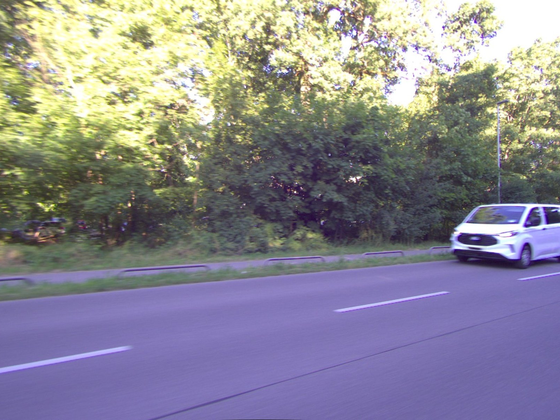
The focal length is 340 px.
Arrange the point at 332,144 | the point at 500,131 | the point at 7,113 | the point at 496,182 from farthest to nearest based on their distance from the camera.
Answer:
the point at 500,131 > the point at 496,182 > the point at 332,144 > the point at 7,113

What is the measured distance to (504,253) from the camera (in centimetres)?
1113

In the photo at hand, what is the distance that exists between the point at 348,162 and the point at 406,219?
5.58 m

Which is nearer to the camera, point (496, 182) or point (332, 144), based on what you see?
point (332, 144)

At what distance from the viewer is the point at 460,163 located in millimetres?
20877

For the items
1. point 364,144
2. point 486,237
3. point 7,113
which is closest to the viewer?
point 7,113

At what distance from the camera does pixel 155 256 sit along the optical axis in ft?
37.1

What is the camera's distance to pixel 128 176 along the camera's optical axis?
11.5 metres

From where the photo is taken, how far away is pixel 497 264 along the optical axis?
10.6 m

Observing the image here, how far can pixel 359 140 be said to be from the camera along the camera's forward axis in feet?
47.3

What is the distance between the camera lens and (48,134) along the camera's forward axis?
11386 mm

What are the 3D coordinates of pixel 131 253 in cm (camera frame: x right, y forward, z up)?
(-508, 1156, -142)

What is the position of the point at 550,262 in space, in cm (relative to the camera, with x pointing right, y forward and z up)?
(850, 1124, -159)

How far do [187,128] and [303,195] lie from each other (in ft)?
23.8

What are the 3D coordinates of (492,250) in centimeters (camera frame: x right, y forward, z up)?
(682, 1141, -124)

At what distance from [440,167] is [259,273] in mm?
13627

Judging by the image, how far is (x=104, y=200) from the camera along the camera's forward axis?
36.8 feet

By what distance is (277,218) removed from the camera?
15.6 metres

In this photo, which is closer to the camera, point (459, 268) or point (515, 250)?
point (459, 268)

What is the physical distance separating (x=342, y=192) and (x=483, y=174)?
12324 mm

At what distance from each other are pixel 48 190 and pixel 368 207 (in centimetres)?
1356

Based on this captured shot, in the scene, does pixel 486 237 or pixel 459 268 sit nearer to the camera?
pixel 459 268

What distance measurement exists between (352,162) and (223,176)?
5772 mm
